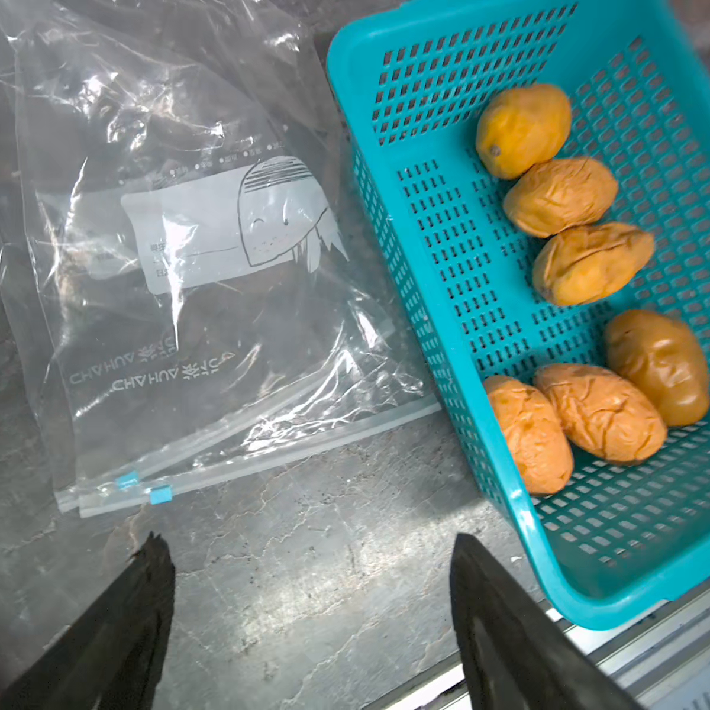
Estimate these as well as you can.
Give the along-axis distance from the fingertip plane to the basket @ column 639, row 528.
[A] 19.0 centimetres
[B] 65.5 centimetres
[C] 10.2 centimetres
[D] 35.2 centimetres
C
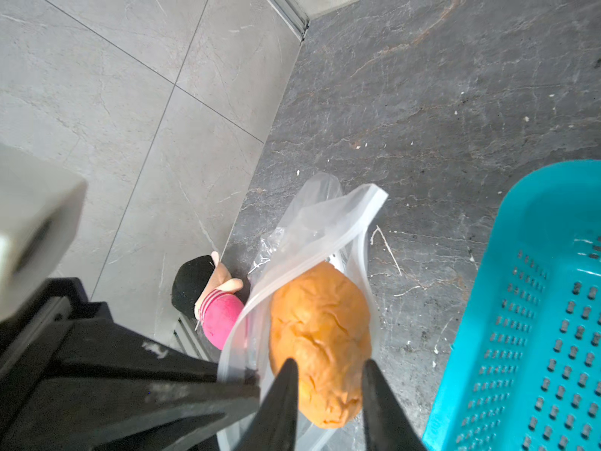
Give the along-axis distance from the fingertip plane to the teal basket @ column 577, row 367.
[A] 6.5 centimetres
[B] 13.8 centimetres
A
